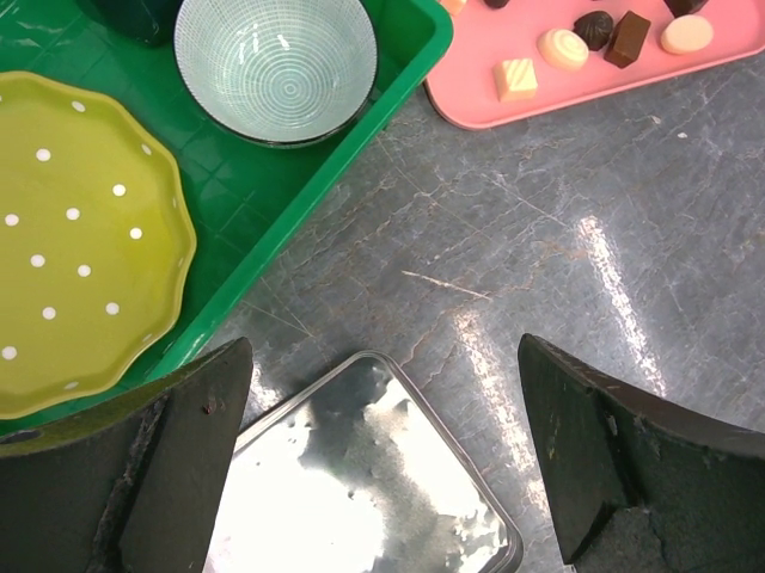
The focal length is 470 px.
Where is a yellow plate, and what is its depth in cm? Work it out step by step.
Position in the image: (99, 239)
Opposite edges: (98, 93), (98, 392)
Apparent size = 392 - 93 = 299 px
True size ≈ 17.5 cm
Depth = focal length × true size / apparent size = 470 × 17.5 / 299 = 27.5 cm
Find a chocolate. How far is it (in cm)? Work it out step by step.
Position in the image: (623, 53)
Opposite edges: (614, 34), (641, 46)
Apparent size = √((641 - 614)² + (46 - 34)²) = 30 px
True size ≈ 2.3 cm
Depth = focal length × true size / apparent size = 470 × 2.3 / 30 = 36.0 cm
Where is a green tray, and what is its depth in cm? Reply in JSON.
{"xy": [251, 193], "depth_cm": 30.9}
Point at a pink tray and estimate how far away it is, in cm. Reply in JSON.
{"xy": [490, 36], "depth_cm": 34.6}
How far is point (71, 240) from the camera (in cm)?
28.0
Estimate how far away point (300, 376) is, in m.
0.308
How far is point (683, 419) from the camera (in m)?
0.081
